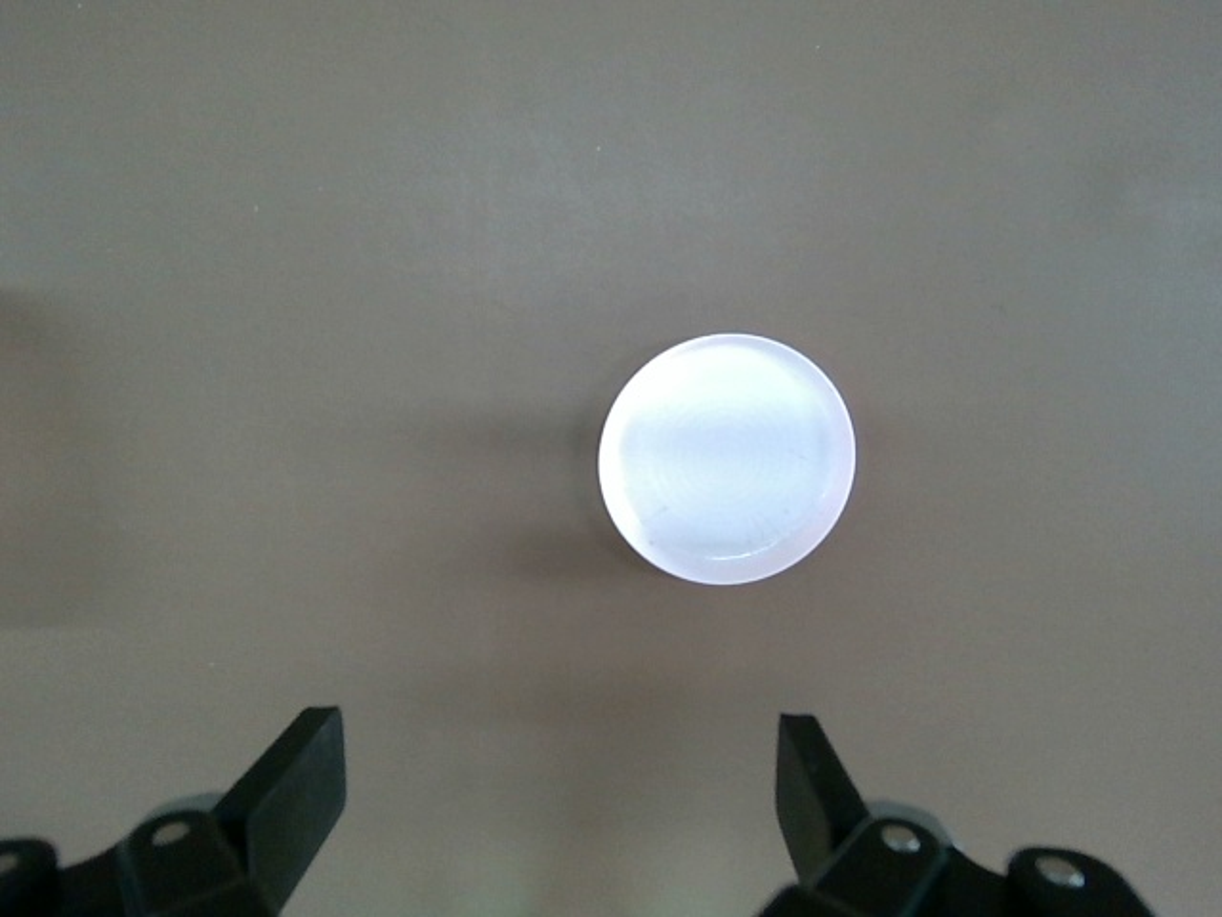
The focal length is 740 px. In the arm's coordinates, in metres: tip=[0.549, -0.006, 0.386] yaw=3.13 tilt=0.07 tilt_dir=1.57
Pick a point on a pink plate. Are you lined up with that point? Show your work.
Pink plate: pixel (726, 461)
Spot straight below the gripper: (595, 444)
Error right in the image ≈ 0.096 m
Error up in the image ≈ -0.013 m
Image right, in the arm's axes = (cos(yaw), sin(yaw)) = (cos(3.13), sin(3.13)) = (-1.000, 0.012)
Image up, in the arm's axes = (-sin(yaw), cos(yaw)) = (-0.012, -1.000)
Move = error right × image right + error up × image up = 0.096 × (-1.000, 0.012) + (-0.013) × (-0.012, -1.000) = (-0.096, 0.014) m
Target = tip + move = (0.549, -0.006) + (-0.096, 0.014) = (0.453, 0.008) m
Distance to move = √((-0.096)² + 0.014²) = 0.097 m
Lined up (within 0.02 m)? 0.097 ≥ 0.02, so no
